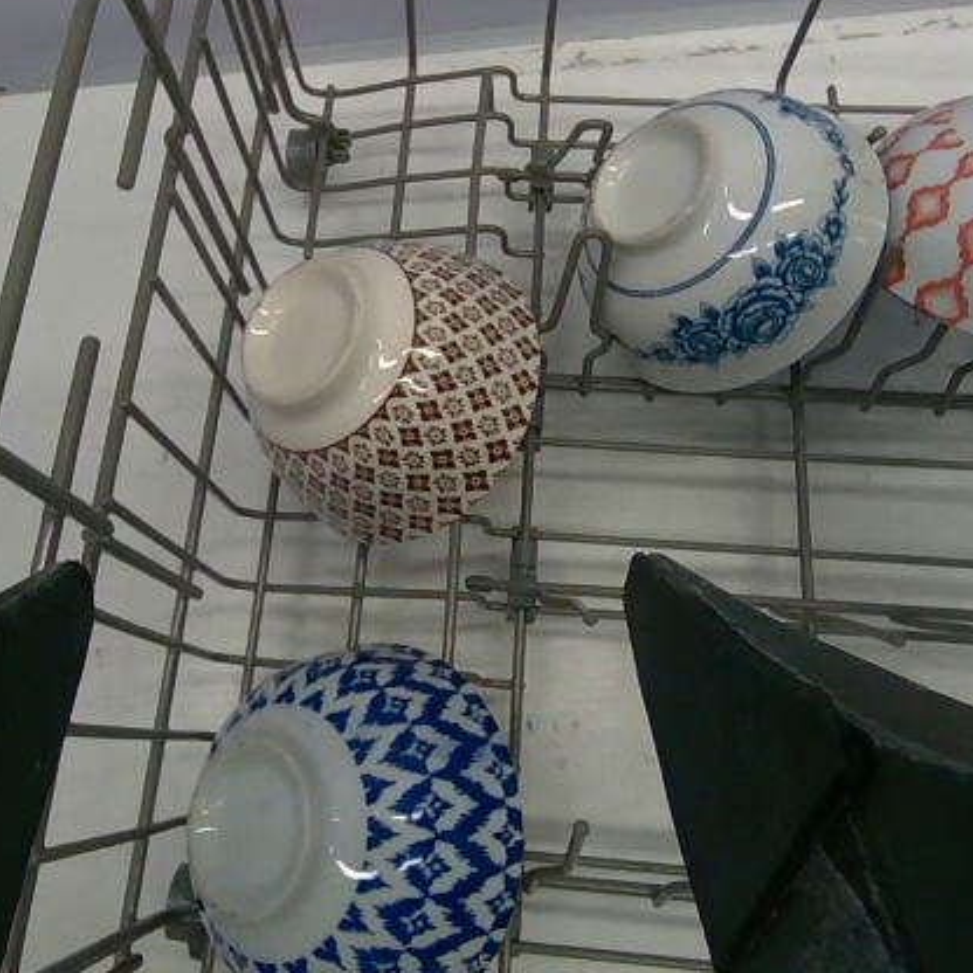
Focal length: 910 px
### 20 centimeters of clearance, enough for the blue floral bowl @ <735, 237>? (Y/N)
Y

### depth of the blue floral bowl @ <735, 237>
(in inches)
About 11.8 inches.

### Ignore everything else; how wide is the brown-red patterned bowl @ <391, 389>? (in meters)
It's about 0.090 meters across.

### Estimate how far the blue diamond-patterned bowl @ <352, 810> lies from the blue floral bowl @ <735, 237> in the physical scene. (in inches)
~8.4 inches

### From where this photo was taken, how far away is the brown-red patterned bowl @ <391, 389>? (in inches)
10.0 inches.

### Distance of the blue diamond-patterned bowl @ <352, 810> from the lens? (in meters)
It's about 0.239 meters away.

